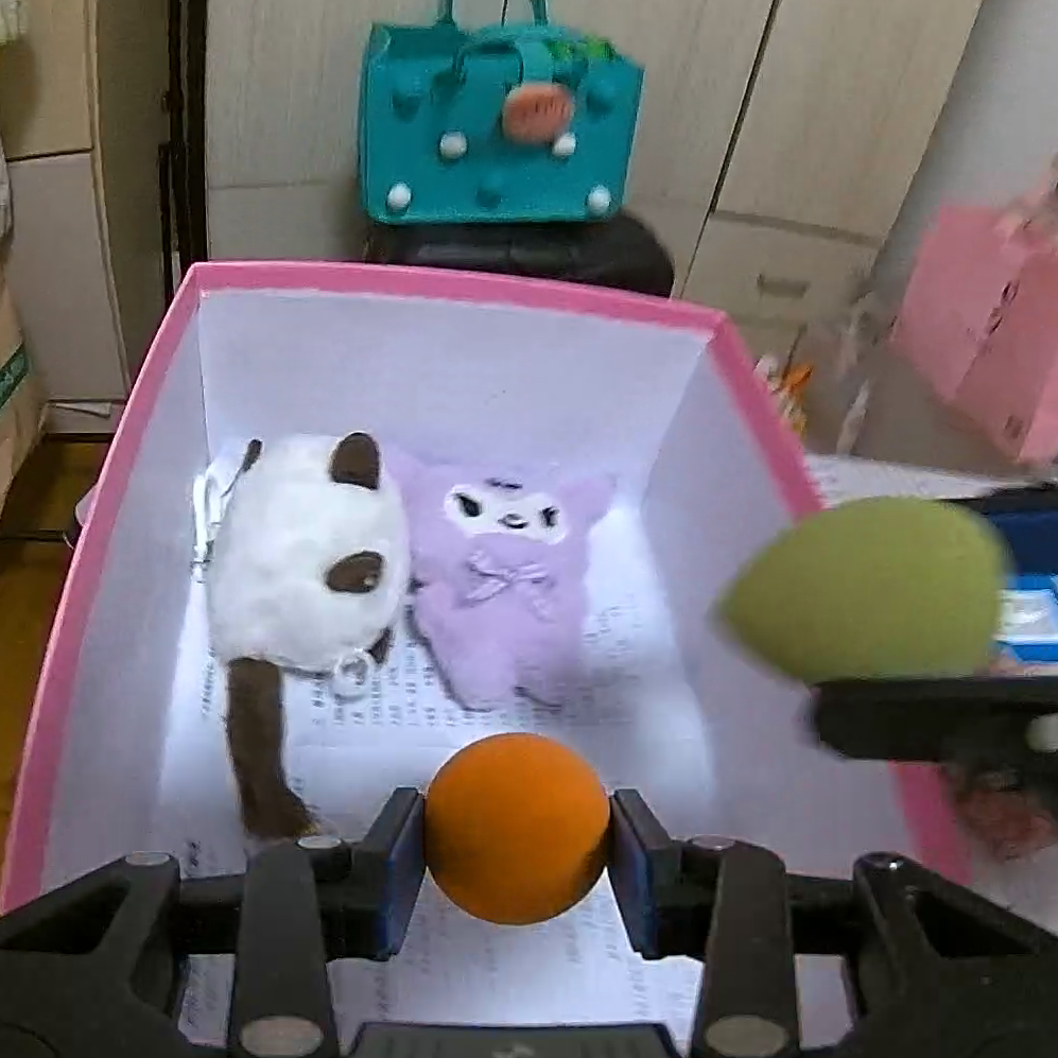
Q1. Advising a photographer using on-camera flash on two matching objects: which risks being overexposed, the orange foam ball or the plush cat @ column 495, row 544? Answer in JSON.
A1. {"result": "the orange foam ball"}

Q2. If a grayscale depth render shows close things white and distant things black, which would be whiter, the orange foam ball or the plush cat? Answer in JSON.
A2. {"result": "the orange foam ball"}

